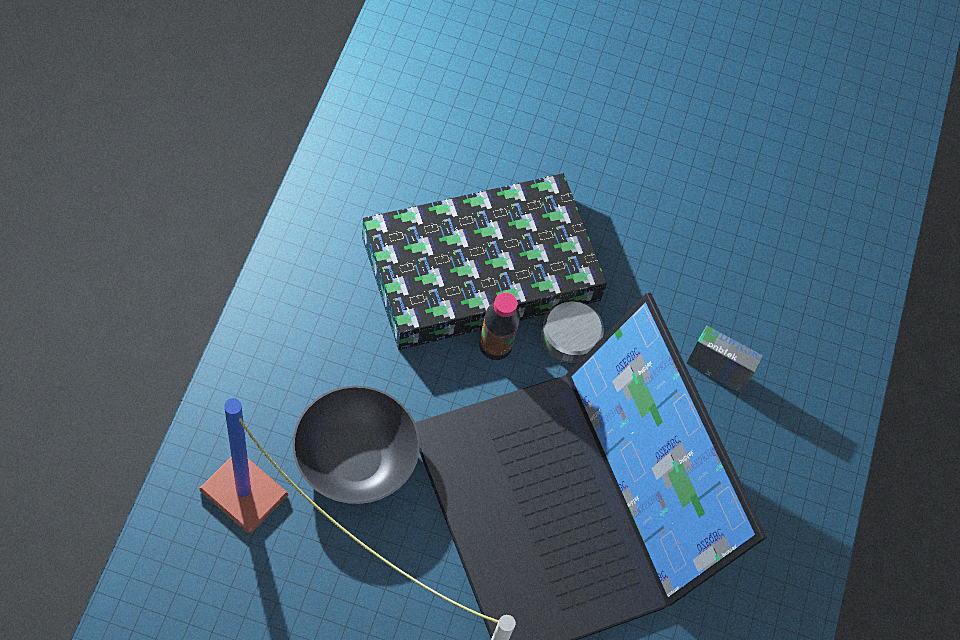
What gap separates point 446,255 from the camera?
207.1 cm

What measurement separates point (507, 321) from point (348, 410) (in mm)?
244

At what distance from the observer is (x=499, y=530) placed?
6.378ft

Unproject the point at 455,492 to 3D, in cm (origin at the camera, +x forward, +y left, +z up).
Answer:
(196.2, 3.2, -22.7)

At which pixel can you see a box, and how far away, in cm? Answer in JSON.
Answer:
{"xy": [480, 258], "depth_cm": 207.4}

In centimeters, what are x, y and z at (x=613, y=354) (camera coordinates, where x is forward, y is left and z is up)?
(196.5, -17.6, -4.6)

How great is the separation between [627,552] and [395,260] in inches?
19.99

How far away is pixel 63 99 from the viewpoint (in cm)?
314.3

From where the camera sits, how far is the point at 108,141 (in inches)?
122.35

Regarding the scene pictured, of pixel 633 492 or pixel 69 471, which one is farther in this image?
pixel 69 471

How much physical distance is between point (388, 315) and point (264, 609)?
1.450 ft

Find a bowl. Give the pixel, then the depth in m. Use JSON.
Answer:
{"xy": [356, 444], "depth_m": 1.987}

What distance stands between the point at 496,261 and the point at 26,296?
4.112 feet

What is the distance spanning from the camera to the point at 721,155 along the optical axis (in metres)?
2.26

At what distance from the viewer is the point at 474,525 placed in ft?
6.38

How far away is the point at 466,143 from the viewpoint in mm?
2224

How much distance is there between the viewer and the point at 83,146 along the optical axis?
3097 mm

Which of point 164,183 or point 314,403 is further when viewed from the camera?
point 164,183

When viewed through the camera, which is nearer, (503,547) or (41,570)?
(503,547)
